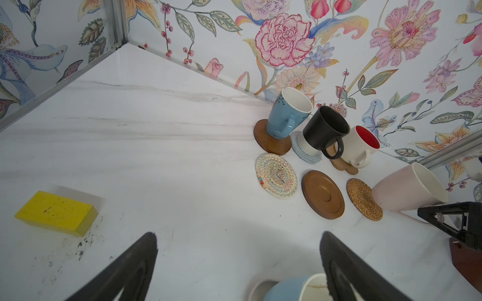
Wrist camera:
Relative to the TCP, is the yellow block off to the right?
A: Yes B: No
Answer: B
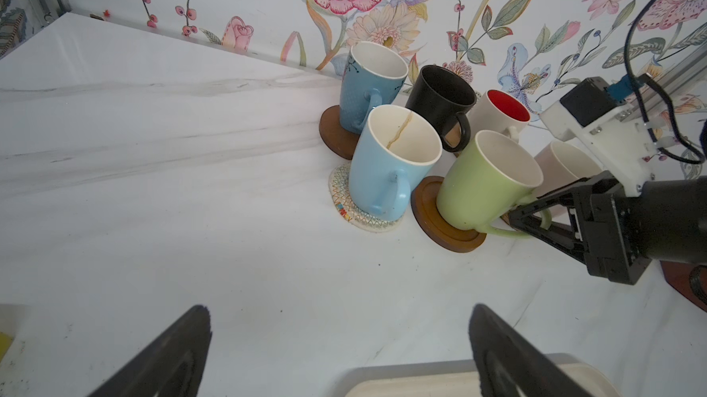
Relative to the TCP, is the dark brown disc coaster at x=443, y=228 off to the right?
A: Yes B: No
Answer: A
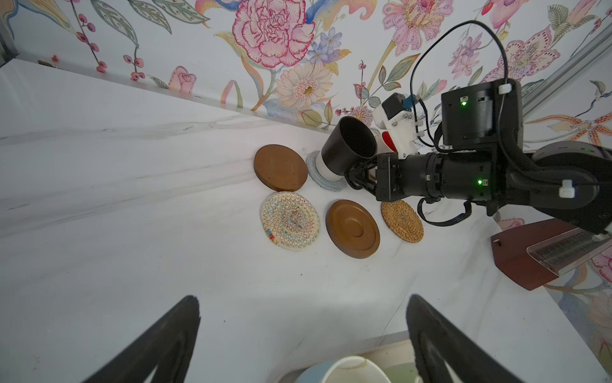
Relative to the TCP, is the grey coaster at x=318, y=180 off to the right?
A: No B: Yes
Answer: B
